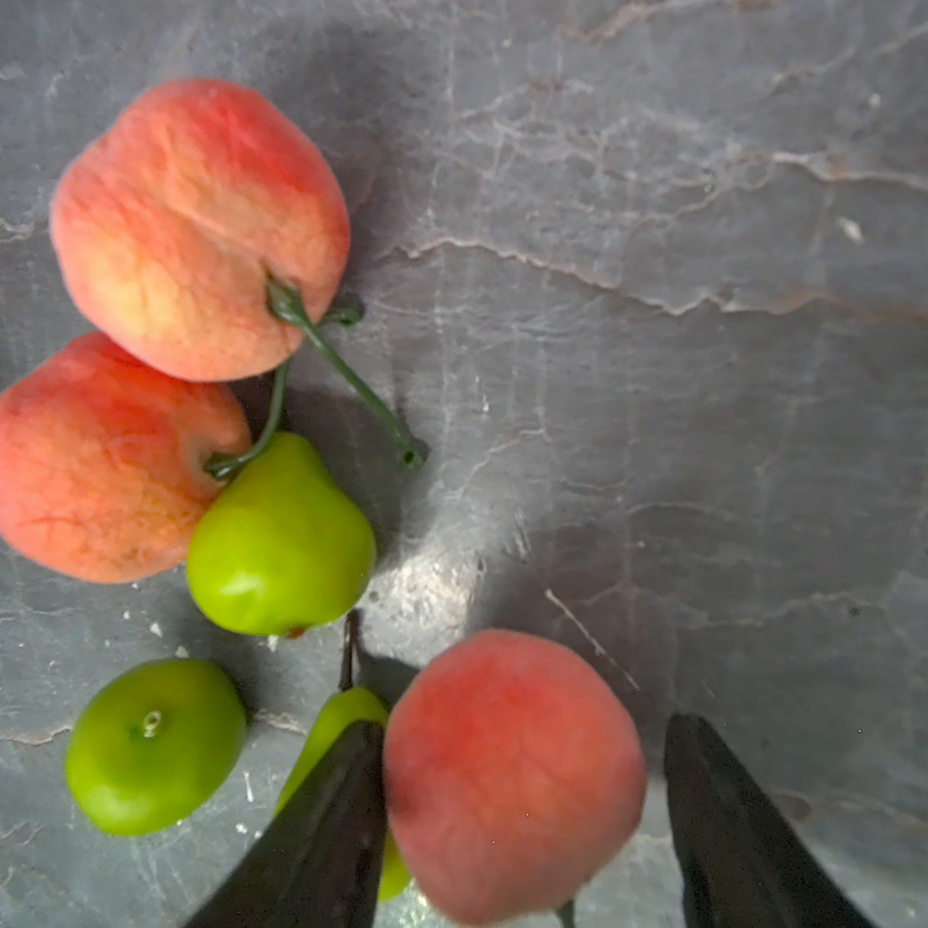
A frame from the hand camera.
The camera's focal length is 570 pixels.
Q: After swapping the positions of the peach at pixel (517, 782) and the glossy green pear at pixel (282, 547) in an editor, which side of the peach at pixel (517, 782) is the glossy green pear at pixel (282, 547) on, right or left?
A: Right.
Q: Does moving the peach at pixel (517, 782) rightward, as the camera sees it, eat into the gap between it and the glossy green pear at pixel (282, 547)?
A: No.
